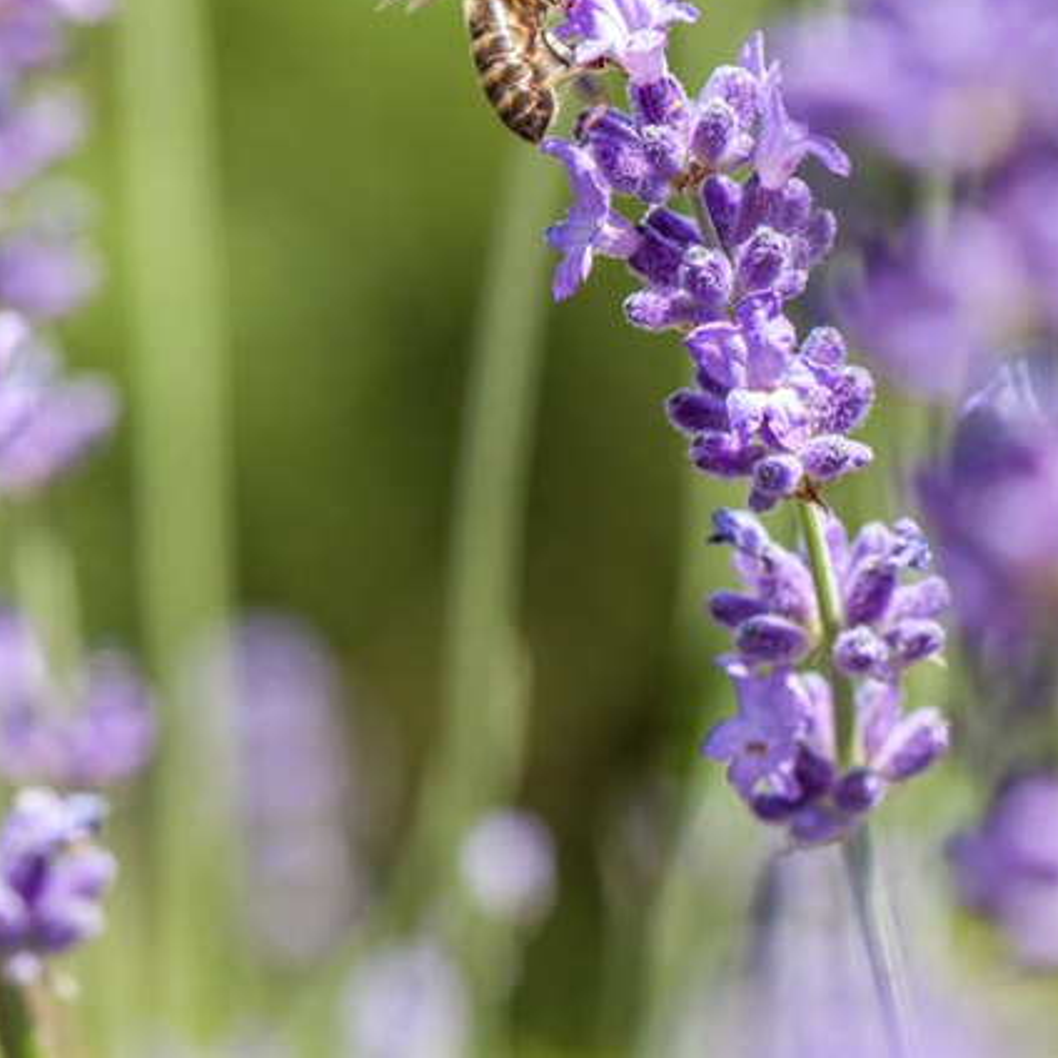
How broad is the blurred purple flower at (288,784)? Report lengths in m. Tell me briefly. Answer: The span of the blurred purple flower at (288,784) from edge to edge is 0.014 m.
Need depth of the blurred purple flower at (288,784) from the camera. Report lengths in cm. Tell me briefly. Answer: From the lens, the blurred purple flower at (288,784) is about 41.8 cm away.
